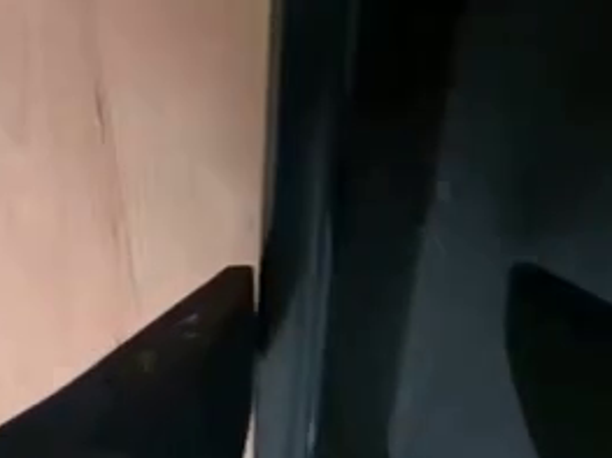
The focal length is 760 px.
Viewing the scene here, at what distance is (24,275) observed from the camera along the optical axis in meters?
0.123

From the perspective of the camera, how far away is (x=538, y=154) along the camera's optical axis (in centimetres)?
10.3

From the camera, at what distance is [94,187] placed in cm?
11.3

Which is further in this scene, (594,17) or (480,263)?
(480,263)

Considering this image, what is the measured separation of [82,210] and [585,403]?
0.076 m

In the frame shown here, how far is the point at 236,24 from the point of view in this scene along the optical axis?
3.84 inches

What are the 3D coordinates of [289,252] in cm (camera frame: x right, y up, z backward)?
(-0.2, -0.3, -11.1)

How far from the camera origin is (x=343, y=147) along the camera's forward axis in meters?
0.105

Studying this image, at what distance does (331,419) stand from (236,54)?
65mm

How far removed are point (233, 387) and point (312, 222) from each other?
30 mm

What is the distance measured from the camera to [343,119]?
102mm

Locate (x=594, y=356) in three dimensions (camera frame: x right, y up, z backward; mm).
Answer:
(30, -13, -79)

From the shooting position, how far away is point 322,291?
0.115 m

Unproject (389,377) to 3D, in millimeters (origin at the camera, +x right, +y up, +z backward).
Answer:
(14, -24, -126)

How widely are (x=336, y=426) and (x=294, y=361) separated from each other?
1.8cm

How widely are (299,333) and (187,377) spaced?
46 mm

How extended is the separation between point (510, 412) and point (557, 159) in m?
0.047

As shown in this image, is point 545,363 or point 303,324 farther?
point 303,324

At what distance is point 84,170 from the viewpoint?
0.366ft

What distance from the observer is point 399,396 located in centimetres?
12.8
